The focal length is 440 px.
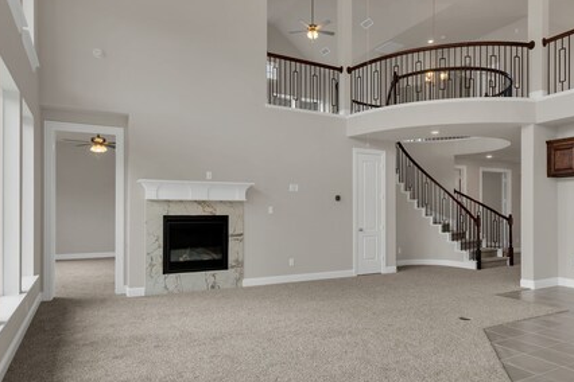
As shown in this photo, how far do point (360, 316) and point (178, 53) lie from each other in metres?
4.88

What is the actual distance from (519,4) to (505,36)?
1.54 metres

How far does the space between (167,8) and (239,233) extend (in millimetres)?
3705

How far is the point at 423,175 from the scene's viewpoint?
35.2ft

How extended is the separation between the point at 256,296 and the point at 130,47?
4165 mm

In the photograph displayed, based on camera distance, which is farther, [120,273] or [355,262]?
[355,262]

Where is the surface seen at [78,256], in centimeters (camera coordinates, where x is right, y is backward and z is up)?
(-551, -1201, -175)

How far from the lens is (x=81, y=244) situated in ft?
39.7

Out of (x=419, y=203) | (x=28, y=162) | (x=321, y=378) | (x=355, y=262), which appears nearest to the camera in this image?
(x=321, y=378)

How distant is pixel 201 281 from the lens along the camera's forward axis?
7118 mm

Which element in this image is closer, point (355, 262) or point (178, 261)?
point (178, 261)

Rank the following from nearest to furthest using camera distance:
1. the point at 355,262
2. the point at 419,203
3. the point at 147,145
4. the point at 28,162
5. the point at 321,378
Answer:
the point at 321,378 < the point at 28,162 < the point at 147,145 < the point at 355,262 < the point at 419,203

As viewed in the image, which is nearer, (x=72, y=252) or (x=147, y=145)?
(x=147, y=145)

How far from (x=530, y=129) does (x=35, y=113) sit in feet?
23.9

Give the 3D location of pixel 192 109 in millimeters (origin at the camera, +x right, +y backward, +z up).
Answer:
(-1495, -7169, 1283)

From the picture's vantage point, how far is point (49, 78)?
6.34 meters

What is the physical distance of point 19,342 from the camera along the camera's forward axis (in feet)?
14.1

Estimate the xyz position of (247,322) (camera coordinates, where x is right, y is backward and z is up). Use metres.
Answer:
(-0.44, -5.00, -1.49)

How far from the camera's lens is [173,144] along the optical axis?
277 inches

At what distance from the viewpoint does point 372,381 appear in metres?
3.15

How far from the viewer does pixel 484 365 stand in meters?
3.46

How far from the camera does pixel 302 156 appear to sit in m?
8.07

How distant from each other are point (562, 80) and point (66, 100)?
7752mm
